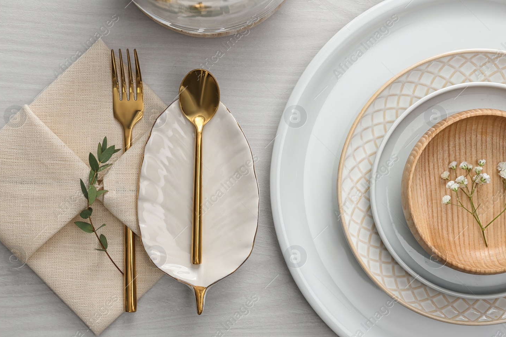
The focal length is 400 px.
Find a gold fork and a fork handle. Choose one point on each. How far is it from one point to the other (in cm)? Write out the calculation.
Gold fork: at (129, 120), depth ≈ 31.2 cm
Fork handle: at (129, 252), depth ≈ 31.2 cm
Offset across the image ≈ 10.3 cm
Depth offset = 31.2 - 31.2 = 0.0 cm
Total distance = sqrt(offset across the image^2 + depth offset^2) = sqrt(10.3^2 + 0.0^2) = 10.3 cm
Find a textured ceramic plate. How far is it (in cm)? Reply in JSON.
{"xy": [217, 198], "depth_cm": 31.3}
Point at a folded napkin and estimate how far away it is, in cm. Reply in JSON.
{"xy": [52, 187], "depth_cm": 30.6}
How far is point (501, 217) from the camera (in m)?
0.291
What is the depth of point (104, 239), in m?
0.306
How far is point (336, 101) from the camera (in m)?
0.310
